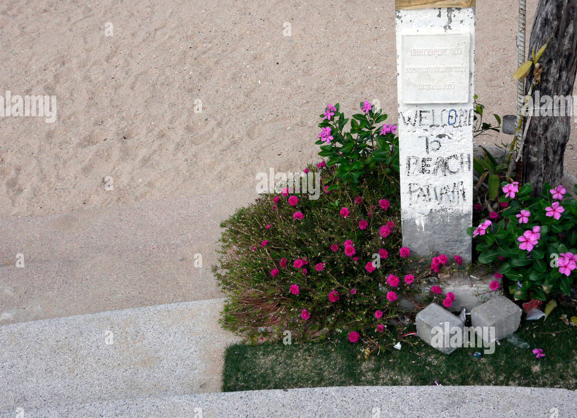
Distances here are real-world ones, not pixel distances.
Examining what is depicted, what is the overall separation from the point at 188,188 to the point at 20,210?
65.4 inches

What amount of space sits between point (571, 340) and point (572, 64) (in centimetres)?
178

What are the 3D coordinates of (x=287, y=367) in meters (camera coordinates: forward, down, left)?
(3.68, 0.98, 0.01)

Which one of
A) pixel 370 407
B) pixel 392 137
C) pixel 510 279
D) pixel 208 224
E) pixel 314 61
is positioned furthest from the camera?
pixel 314 61

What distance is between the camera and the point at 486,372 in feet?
11.5

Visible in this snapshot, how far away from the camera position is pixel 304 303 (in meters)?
3.89

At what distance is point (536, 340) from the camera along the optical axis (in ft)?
11.9

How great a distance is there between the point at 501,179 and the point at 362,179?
1.00 m

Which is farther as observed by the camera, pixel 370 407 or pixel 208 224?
pixel 208 224

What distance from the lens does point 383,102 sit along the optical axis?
6.74m

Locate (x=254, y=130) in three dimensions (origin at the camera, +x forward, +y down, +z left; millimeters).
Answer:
(6633, -876, 379)

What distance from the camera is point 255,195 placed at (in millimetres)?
5606

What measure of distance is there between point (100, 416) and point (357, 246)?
192 cm

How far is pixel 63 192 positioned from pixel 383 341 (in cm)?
386

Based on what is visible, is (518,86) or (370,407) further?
(518,86)

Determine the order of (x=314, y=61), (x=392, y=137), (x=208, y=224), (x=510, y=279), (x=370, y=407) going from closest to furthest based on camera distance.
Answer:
1. (x=370, y=407)
2. (x=510, y=279)
3. (x=392, y=137)
4. (x=208, y=224)
5. (x=314, y=61)

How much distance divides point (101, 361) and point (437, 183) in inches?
95.5

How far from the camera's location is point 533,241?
3.50 meters

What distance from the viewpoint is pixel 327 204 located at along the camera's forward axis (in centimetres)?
454

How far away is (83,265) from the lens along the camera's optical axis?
16.2ft

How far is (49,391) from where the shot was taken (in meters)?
3.63

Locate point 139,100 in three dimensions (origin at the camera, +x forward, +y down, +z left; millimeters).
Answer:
(7255, -1318, 1811)

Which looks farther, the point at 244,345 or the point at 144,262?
the point at 144,262
